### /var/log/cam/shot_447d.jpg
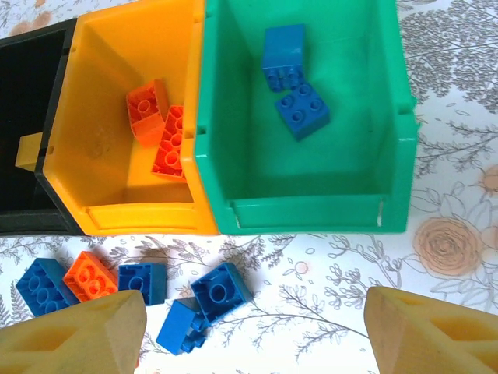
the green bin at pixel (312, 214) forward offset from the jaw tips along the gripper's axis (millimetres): 96
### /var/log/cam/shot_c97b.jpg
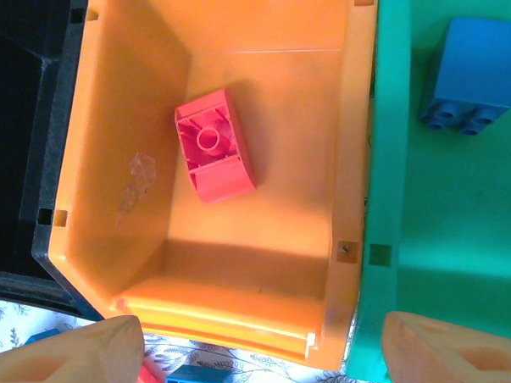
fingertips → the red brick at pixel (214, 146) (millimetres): 112
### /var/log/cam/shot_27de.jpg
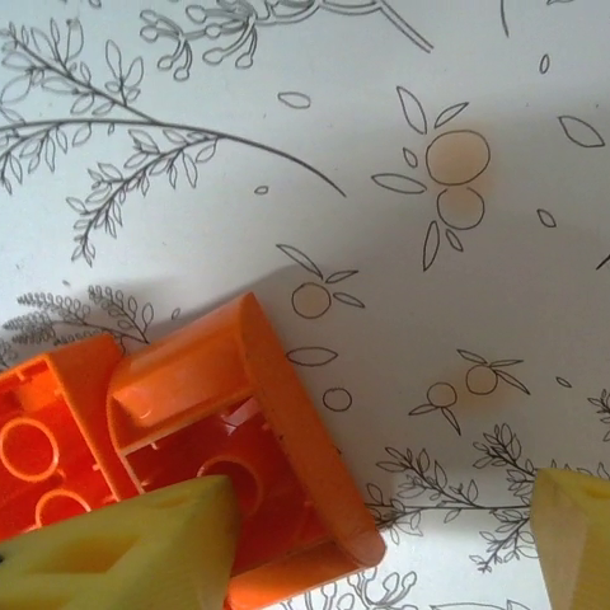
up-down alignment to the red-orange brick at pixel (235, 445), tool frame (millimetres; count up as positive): 6
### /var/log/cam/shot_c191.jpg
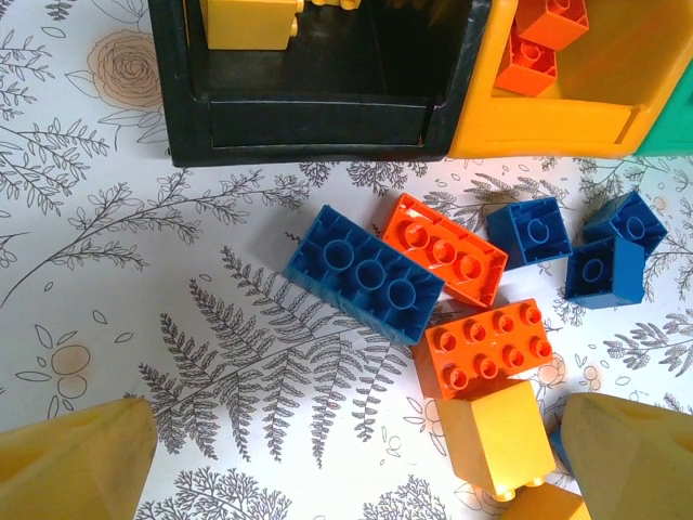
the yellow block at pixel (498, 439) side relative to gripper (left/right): right
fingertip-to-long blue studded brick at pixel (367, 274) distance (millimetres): 95
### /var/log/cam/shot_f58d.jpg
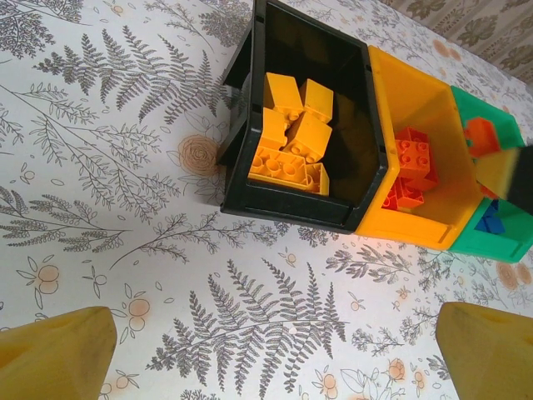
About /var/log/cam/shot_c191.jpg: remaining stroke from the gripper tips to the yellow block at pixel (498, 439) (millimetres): 53
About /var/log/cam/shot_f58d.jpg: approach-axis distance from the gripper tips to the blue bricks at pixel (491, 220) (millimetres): 261
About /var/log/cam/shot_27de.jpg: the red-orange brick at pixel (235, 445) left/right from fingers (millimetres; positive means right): -29
